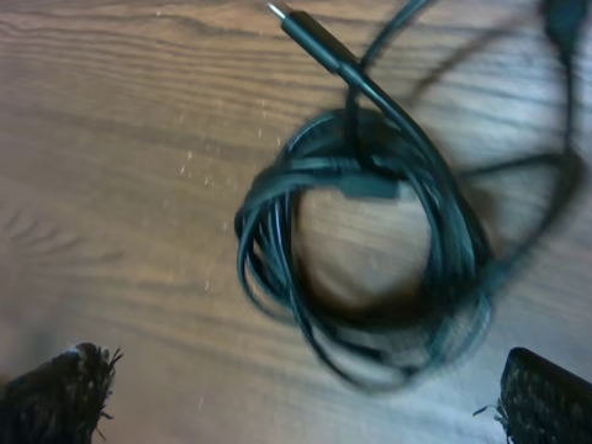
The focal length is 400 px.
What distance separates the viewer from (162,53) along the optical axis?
0.246 metres

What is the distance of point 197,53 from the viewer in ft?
0.760

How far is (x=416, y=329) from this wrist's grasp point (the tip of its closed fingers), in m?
0.097

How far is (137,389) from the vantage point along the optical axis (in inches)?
11.94

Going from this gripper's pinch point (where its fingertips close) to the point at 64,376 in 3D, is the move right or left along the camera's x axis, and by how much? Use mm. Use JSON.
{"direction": "left", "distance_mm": 47}

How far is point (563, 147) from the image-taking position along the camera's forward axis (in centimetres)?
14.6

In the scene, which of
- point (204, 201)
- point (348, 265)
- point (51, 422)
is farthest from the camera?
point (204, 201)

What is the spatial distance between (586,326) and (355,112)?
123 mm

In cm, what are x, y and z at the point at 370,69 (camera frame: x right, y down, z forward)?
(3.4, -6.9, 18.1)

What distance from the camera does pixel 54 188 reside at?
325 mm

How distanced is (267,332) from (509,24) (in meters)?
0.190

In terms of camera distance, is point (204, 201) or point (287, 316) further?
point (204, 201)

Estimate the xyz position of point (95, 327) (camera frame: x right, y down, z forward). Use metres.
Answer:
(-0.158, 0.083, 0.321)

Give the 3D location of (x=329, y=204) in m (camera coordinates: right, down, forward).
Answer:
(0.017, -0.009, 0.200)

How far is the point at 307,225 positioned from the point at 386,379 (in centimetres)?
8.6

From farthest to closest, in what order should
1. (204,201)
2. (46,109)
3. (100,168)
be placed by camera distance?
(46,109)
(100,168)
(204,201)

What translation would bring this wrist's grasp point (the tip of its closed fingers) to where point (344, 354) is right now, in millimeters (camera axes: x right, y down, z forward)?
(22, 34, 112)

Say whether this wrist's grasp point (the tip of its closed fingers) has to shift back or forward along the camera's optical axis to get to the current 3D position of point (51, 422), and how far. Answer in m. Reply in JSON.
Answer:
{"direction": "back", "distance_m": 0.021}

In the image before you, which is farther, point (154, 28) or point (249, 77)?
point (154, 28)

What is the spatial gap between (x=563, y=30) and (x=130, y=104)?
0.793 feet

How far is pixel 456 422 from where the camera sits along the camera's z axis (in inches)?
7.12

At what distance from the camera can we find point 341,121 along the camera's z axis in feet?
0.585

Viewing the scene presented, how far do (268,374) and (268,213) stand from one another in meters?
0.100

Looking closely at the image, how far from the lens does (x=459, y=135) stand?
0.540 feet

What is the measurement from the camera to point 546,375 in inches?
3.01

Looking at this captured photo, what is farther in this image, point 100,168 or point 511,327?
point 100,168

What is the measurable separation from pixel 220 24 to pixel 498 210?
173mm
